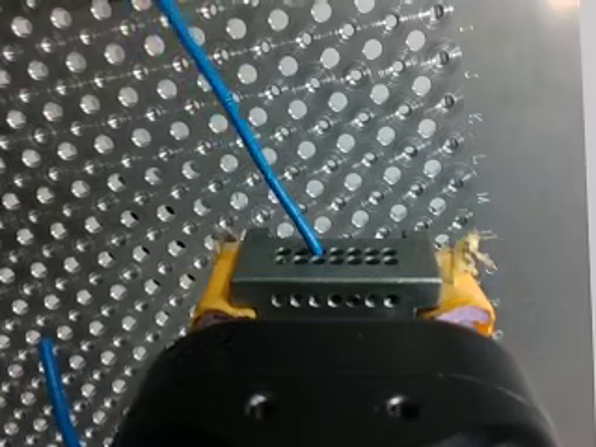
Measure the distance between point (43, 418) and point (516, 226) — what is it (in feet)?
1.025

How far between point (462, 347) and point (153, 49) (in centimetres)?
24.2

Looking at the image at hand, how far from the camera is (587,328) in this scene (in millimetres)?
325

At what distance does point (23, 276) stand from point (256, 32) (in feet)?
0.612

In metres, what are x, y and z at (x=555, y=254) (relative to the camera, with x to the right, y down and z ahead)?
(0.147, 0.017, 0.311)

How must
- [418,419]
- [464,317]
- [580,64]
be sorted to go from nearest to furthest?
[418,419] < [464,317] < [580,64]

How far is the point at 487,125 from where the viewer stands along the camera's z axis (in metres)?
0.291

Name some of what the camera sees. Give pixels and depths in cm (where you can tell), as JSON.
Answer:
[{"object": "perforated table", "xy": [53, 187], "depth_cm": 30.6}, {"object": "black connector", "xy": [332, 274], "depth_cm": 11.3}, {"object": "blue cable", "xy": [239, 120]}]

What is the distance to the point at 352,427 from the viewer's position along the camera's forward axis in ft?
0.228

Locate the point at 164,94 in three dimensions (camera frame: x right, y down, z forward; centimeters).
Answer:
(-6.6, -6.5, 28.8)

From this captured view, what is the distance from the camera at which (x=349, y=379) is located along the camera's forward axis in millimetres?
77

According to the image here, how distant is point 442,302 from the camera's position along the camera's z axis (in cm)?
11.3

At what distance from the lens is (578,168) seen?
0.293 metres

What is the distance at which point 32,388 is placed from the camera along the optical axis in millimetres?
355

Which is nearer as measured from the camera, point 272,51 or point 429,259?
point 429,259

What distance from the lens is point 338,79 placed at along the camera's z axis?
0.293m

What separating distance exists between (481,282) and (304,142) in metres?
0.131

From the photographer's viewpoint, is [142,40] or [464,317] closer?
[464,317]
